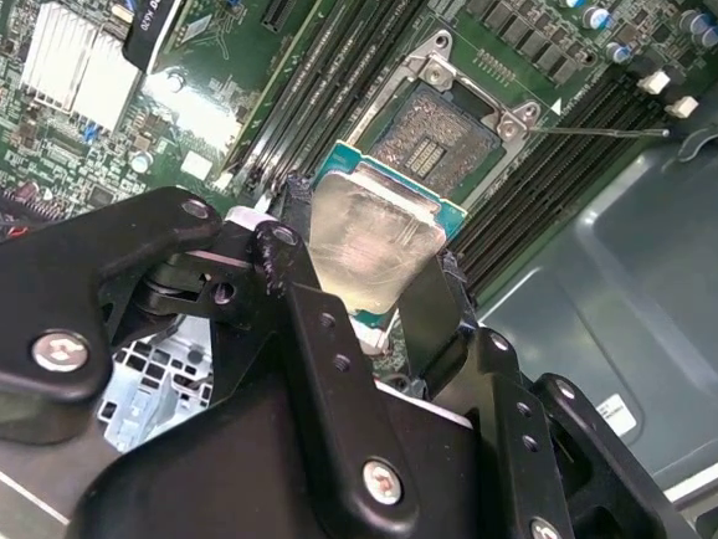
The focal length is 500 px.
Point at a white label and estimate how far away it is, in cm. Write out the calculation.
Location: (615, 412)
Edge pixels: (606, 400), (627, 431)
Apparent span = √((627 − 606)² + (431 − 400)²) = 37 px
Actual span ≈ 1.4 cm
Depth = focal length × actual span ÷ apparent span = 500 × 1.4 ÷ 37 = 18.9 cm
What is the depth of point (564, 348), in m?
0.236
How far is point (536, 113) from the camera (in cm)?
23.7
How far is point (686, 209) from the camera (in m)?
0.217
